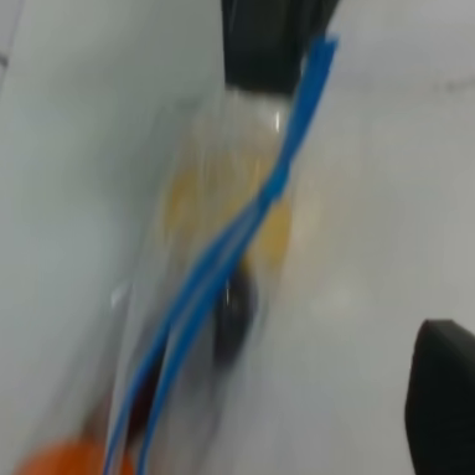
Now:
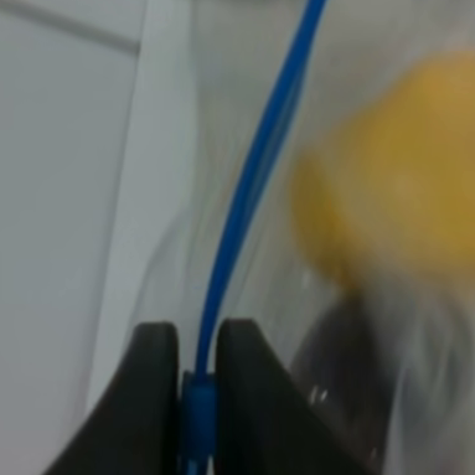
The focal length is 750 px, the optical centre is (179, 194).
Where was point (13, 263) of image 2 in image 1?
out of view
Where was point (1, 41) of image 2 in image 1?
out of view
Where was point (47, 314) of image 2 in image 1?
out of view
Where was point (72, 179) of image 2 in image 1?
out of view
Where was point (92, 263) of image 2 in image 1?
out of view
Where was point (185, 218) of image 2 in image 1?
[56, 183]
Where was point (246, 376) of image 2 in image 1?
on the gripper
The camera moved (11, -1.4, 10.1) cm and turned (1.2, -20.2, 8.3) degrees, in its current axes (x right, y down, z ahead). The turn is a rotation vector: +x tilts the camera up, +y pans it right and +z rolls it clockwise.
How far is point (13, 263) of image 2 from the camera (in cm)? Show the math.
Same point in image 1: out of view, so can't triangulate
Depth ≈ 52.2 cm
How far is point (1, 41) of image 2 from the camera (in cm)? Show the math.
Same point in image 1: out of view, so can't triangulate
Depth ≈ 53.9 cm
